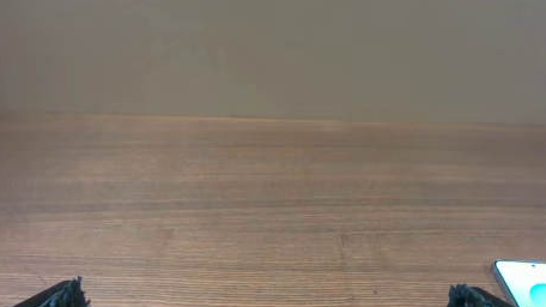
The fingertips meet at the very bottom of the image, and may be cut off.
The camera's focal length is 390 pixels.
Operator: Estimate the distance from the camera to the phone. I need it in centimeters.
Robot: 32.3 cm.
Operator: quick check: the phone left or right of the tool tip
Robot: Right.
